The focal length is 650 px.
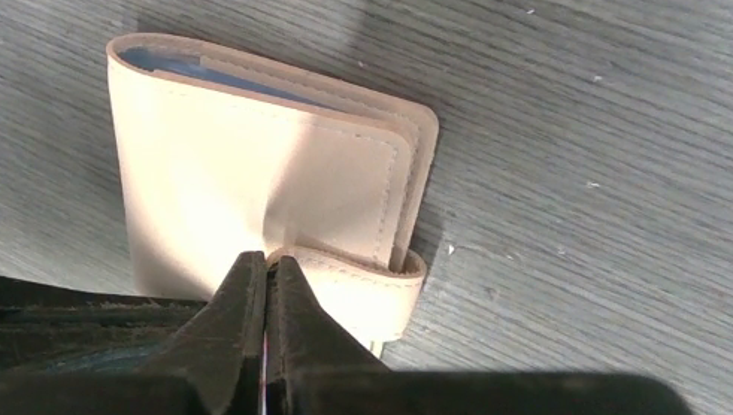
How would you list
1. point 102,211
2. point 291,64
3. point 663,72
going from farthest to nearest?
point 102,211 → point 291,64 → point 663,72

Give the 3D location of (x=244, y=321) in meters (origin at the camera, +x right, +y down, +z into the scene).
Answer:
(-0.019, 0.017, 0.098)

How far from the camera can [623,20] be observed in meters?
0.119

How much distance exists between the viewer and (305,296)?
0.113 m

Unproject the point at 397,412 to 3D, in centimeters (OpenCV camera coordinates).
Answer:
(0.1, 1.1, 3.4)

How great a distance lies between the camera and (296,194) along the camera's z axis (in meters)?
0.146

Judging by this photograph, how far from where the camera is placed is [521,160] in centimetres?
14.1

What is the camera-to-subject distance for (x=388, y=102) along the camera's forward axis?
0.140m

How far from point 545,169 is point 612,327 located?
0.044m

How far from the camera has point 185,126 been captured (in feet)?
0.462

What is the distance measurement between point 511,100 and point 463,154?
16 millimetres

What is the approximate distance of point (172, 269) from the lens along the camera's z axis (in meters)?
0.172

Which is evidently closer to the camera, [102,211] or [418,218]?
[418,218]

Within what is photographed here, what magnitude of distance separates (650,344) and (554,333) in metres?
0.020

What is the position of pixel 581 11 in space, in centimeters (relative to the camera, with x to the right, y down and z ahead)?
(3.8, -3.5, 12.0)

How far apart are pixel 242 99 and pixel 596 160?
0.239ft

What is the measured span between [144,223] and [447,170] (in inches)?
3.10

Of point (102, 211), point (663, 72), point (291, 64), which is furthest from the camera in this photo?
point (102, 211)

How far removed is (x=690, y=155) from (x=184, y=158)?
104mm

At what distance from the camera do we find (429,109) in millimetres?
140

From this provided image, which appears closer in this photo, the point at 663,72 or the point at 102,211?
the point at 663,72

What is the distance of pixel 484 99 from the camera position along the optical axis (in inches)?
5.33

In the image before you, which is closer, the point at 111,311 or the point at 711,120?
the point at 711,120
